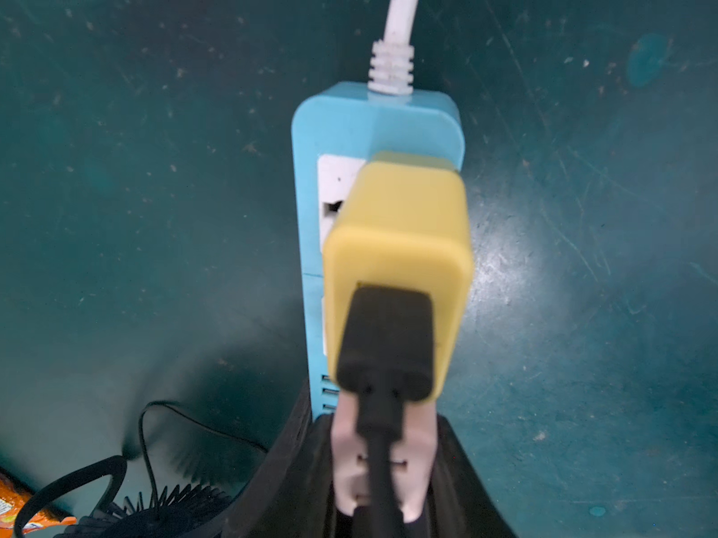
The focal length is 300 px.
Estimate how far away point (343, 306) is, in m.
0.071
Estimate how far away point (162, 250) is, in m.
0.172
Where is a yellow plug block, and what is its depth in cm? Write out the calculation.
Position in the image: (399, 223)
Endpoints: (322, 253), (469, 290)
Size in pixels = sqrt((469 - 322)**2 + (290 - 253)**2) = 152 px
Real size ~ 3.3 cm
Distance from the camera = focal length * real size / size in pixels = 300 * 3.3 / 152 = 6.5 cm
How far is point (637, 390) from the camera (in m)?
0.175
